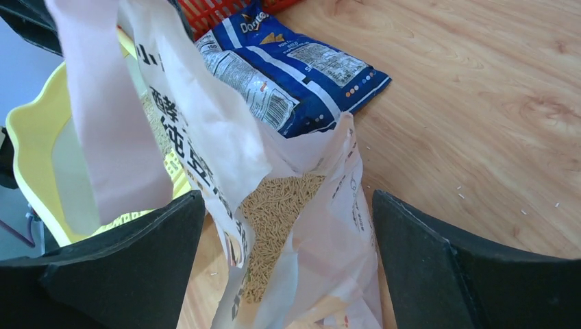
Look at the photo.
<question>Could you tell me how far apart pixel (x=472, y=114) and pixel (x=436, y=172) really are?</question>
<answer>It's about 7.3 cm.</answer>
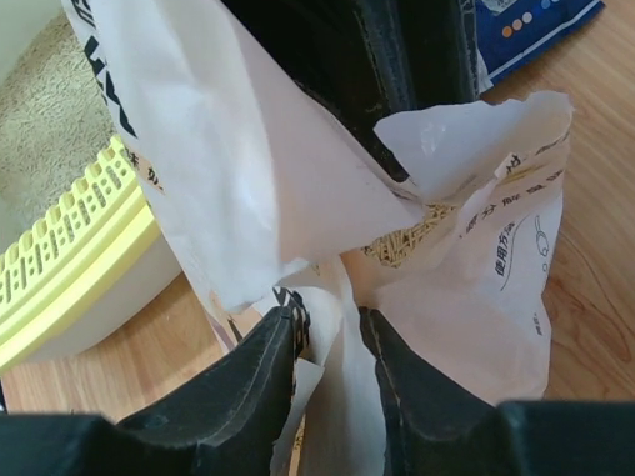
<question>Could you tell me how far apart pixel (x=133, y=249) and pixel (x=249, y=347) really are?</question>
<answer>It's about 19.8 cm.</answer>
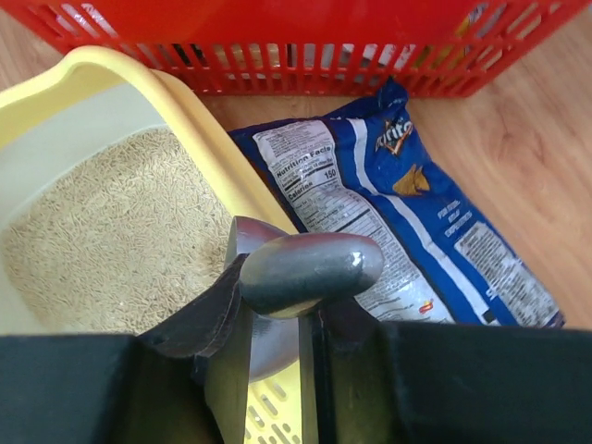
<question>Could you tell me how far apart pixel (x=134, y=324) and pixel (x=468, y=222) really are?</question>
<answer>It's about 32.2 cm.</answer>
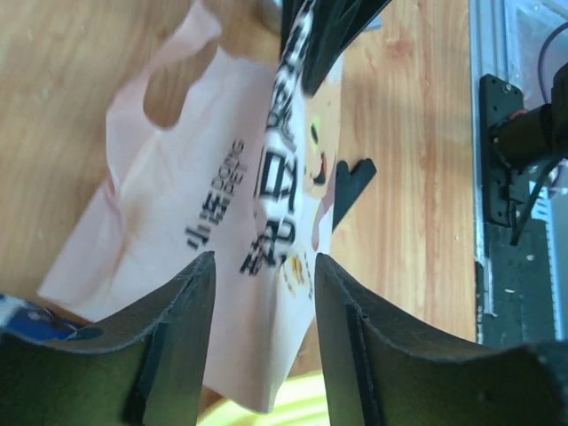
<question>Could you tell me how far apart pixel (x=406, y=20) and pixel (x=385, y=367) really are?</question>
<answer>It's about 50.6 cm.</answer>
